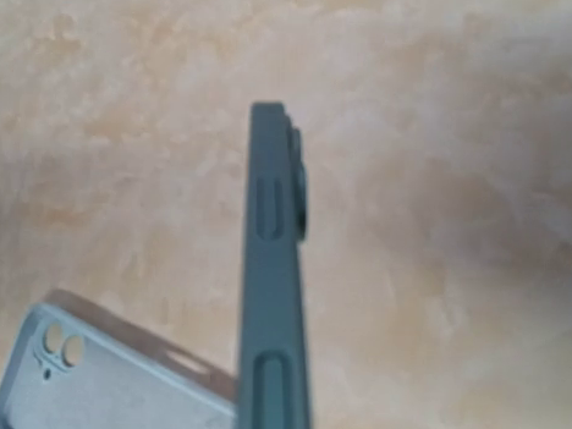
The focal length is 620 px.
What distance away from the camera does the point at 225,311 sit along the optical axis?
0.25m

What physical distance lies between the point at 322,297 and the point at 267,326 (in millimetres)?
157

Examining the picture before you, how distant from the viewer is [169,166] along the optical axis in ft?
0.96

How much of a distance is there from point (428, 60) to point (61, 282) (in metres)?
0.20

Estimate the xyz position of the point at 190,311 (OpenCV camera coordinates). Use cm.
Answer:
(-4.0, 4.1, 26.0)

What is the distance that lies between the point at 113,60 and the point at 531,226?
245 millimetres

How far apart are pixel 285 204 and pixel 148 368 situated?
18.6cm

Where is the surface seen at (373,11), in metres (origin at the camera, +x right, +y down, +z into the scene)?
(0.038, -0.088, 0.262)

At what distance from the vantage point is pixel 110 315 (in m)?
0.28

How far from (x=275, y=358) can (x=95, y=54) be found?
319mm

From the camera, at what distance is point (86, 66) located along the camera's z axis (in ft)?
1.15

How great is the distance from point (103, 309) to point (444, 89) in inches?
7.11

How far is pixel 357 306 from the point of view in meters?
0.22

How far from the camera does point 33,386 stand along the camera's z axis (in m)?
0.29

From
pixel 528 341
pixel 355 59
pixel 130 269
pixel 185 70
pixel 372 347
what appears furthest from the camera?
pixel 185 70

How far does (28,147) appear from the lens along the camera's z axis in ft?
1.16

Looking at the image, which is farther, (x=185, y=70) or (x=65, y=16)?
(x=65, y=16)

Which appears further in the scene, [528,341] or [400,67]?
[400,67]

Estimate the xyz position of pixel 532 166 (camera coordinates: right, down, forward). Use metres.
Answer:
(0.085, -0.016, 0.208)

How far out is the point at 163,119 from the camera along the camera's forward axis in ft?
1.00

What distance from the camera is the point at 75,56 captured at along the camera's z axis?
36.1 cm

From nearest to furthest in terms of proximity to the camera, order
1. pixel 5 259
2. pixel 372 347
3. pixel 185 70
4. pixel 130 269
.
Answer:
1. pixel 372 347
2. pixel 130 269
3. pixel 185 70
4. pixel 5 259
